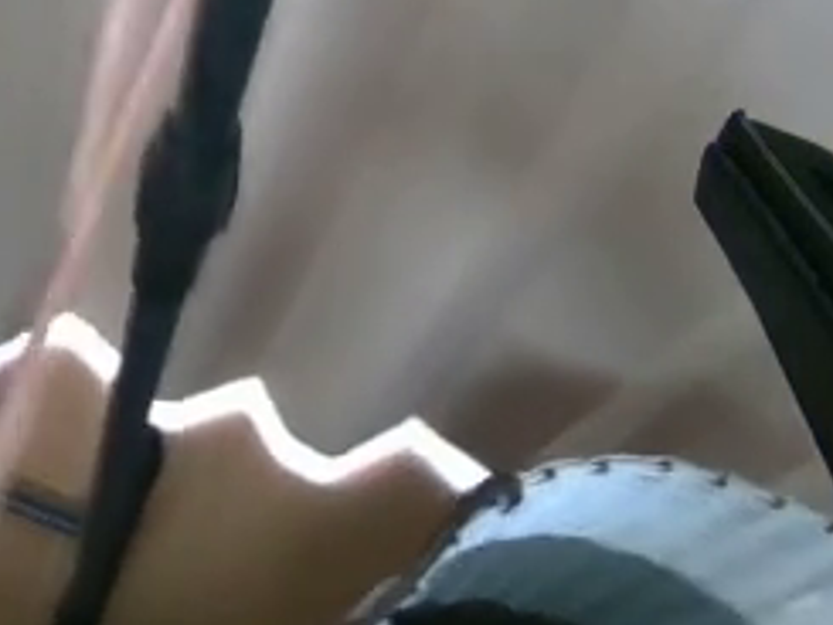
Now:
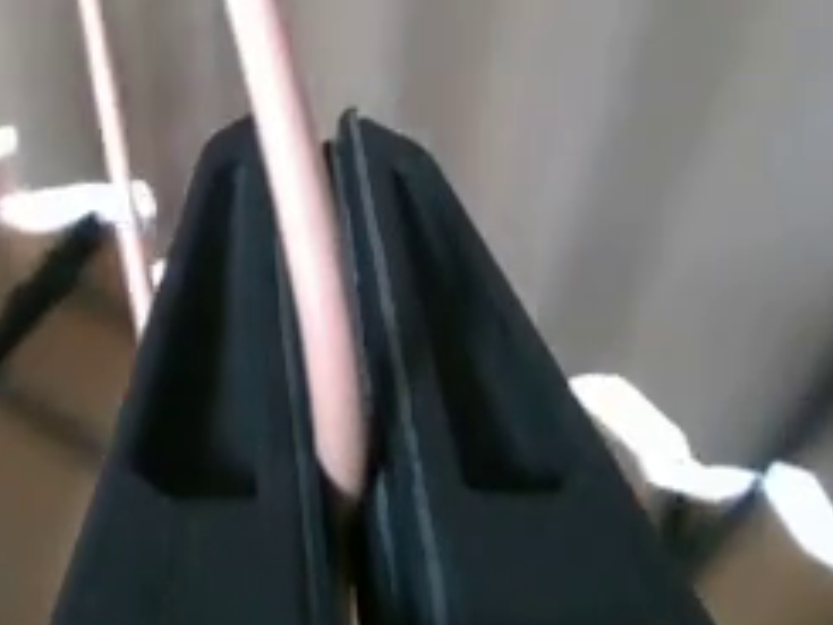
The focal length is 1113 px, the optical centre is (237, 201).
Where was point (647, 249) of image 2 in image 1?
[54, 208]
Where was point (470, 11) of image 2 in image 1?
out of view
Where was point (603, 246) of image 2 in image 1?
[10, 205]
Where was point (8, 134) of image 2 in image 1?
out of view
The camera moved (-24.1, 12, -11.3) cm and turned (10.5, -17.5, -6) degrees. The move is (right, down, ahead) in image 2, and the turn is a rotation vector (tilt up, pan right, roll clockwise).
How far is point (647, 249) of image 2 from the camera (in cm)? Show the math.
Match in image 1: (54, 208)
Lens distortion: small
Corrected for the turn = (54, 208) rotated by (-10.5, 17.5, 6) degrees = (386, 414)
Parallax in x = 386 - 647 = -261 px
Pixels from centre = 386 - 237 = 149 px
Depth = (focal length × move right - pixels from centre × move ahead) / parallax = (1113 × (-24.1) - 149 × (-11.3)) / (-261) = (-26823.3 - (-1683.7)) / (-261) = -25139.6 / (-261) = 96.3 cm
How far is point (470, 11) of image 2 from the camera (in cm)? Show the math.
Match in image 1: out of view, so can't triangulate
Estimated depth ≈ 84.6 cm
